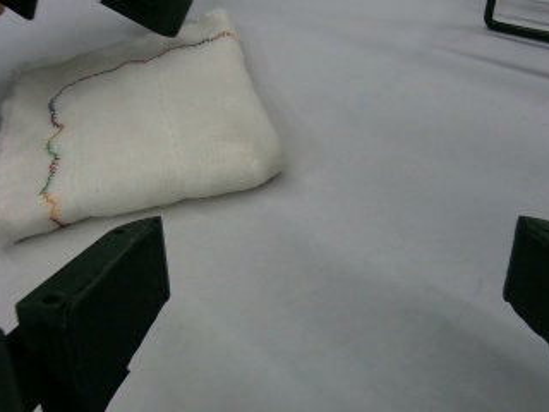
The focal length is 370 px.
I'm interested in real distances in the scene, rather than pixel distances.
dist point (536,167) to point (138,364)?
0.169 m
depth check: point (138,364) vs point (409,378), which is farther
point (138,364)
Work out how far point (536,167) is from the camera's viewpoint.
0.141 m
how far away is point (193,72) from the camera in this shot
0.201 m
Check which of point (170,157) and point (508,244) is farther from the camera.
point (170,157)
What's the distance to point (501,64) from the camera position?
0.176 m
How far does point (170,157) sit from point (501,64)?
0.166 m
